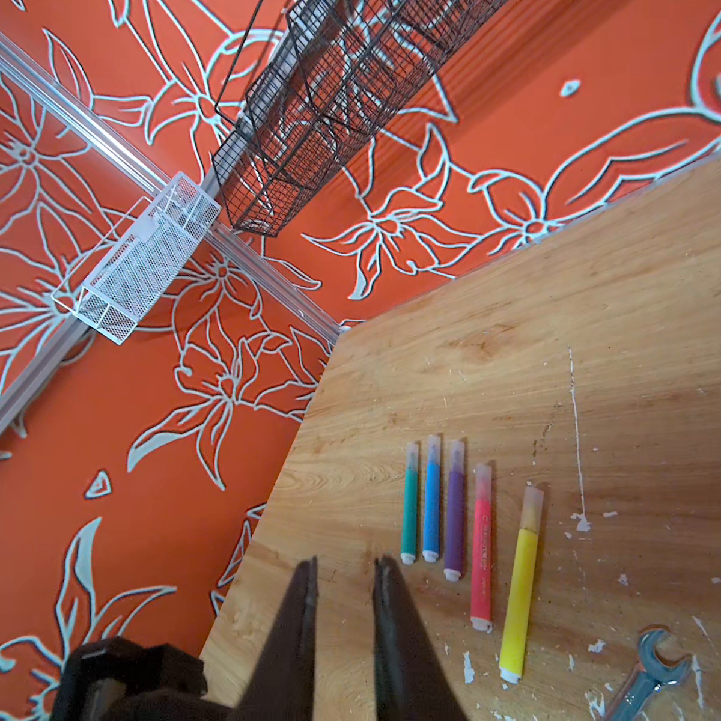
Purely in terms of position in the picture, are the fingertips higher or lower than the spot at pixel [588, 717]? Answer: In the picture, the fingertips appear higher than the spot at pixel [588, 717].
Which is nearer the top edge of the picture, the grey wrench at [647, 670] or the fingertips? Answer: The fingertips are closer to the top edge than the grey wrench at [647, 670].
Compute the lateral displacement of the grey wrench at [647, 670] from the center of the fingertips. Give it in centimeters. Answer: Roughly 18.1 centimeters right.
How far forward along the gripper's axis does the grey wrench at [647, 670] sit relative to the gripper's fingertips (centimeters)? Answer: About 7.0 centimeters, forward only.
